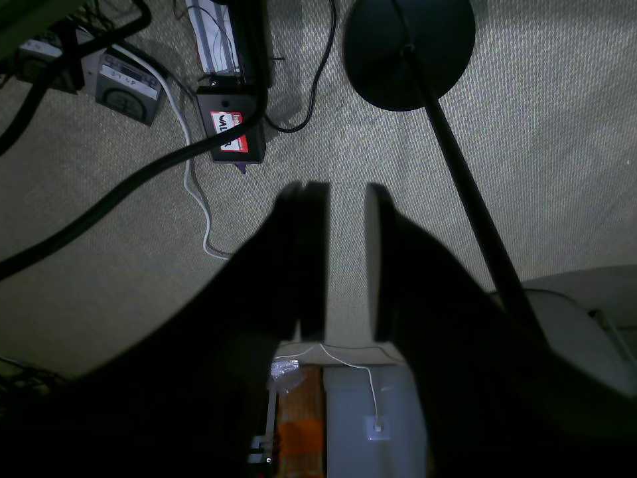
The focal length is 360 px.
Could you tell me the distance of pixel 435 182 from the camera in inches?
27.89

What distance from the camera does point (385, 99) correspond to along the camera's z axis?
57.7cm

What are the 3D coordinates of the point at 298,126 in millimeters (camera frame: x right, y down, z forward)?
(-33, -194, 633)

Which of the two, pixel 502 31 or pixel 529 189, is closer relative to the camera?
pixel 502 31

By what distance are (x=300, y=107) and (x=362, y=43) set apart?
0.471ft

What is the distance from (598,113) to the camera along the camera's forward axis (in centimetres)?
59.4

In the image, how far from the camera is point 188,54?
54.6 cm

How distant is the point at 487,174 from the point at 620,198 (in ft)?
1.050

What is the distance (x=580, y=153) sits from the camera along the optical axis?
651 mm

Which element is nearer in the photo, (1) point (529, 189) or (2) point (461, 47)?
(2) point (461, 47)

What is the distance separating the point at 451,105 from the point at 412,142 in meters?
0.091

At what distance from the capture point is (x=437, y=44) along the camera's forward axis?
516mm

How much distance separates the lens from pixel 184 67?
22.00 inches

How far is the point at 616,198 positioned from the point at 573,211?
0.088 metres

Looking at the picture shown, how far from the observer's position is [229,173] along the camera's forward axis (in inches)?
27.68

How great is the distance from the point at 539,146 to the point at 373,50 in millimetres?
360

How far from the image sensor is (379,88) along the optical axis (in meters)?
0.565

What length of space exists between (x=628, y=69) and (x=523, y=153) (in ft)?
0.631

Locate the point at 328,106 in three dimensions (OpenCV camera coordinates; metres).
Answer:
(0.018, -0.220, 0.605)

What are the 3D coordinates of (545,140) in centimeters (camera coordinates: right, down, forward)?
(41.1, -17.9, 63.1)
